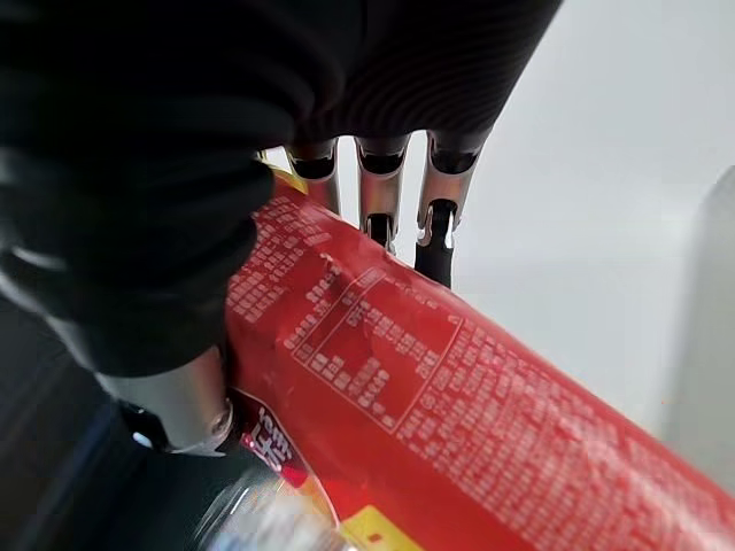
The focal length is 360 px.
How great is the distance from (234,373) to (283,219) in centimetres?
4.3

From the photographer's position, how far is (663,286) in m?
0.517

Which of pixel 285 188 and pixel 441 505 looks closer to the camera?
pixel 441 505

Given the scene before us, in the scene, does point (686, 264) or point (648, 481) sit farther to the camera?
point (686, 264)

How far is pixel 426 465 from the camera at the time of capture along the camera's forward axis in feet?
0.240

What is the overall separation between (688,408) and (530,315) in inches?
8.35

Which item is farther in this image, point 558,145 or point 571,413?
point 558,145

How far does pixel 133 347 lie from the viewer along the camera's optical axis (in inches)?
2.33

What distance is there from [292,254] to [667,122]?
80.7 cm

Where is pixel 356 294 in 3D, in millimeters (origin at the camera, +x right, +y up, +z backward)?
(2, 0, -91)

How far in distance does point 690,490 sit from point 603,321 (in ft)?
1.782

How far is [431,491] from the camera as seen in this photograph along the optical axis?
72mm

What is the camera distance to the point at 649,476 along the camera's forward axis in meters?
0.067

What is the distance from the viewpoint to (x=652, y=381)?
475mm

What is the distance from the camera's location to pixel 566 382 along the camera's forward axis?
7.8 centimetres

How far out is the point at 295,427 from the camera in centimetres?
8.1

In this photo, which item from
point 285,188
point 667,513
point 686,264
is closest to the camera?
point 667,513

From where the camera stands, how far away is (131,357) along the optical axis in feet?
0.198

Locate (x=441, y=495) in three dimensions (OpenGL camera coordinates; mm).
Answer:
(18, -39, -71)

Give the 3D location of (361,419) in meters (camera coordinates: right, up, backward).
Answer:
(0.003, -0.027, -0.078)

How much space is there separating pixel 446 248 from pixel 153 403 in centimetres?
11.1

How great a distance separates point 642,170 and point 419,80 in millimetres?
721

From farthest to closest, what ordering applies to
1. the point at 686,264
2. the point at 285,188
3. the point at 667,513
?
the point at 686,264, the point at 285,188, the point at 667,513
